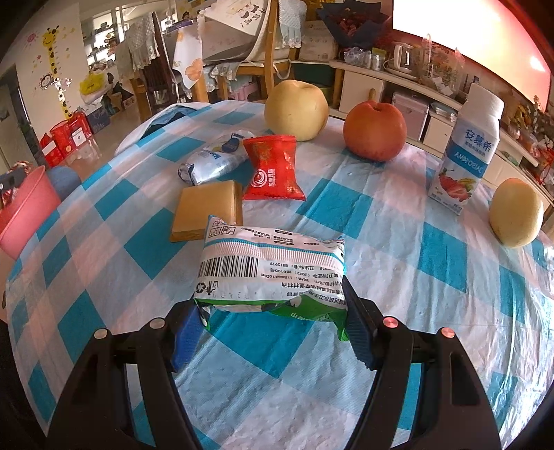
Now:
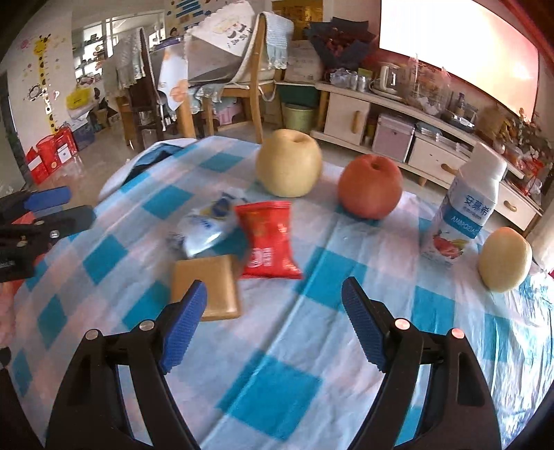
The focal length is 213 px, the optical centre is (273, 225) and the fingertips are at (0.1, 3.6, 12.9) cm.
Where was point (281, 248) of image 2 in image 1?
[285, 173]
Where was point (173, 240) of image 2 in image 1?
[183, 170]
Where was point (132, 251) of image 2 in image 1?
[143, 188]
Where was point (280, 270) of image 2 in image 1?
[284, 191]
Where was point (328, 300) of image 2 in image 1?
[332, 223]
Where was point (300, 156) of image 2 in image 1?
[306, 100]
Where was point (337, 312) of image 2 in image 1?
[340, 234]
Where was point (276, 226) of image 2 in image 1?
[281, 153]
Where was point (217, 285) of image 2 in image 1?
[221, 202]
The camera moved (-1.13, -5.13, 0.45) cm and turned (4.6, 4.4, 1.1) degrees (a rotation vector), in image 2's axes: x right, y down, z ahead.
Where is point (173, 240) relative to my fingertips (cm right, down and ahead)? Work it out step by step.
Same point in image 1: (183, 170)
Lens distortion: too large to triangulate
Depth by eye ≈ 18.4 cm
Right of the camera ≈ -9.4 cm
Down from the camera ≈ 1.4 cm
Offset = (right, down, depth) - fingertips = (-9.4, 1.4, 18.4) - (0.1, 3.6, 12.9) = (-9.5, -2.2, 5.5) cm
Would closing now pinch that exact spot? no
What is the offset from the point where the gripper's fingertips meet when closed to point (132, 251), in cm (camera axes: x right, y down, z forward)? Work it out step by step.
Same point in image 1: (143, 188)
Lens distortion: too large to triangulate
Depth by eye ≈ 19.4 cm
Right of the camera ≈ -15.4 cm
Down from the camera ≈ 2.8 cm
Offset = (right, down, depth) - fingertips = (-15.4, 2.8, 19.4) - (0.1, 3.6, 12.9) = (-15.5, -0.8, 6.5) cm
Would closing now pinch that exact spot? no
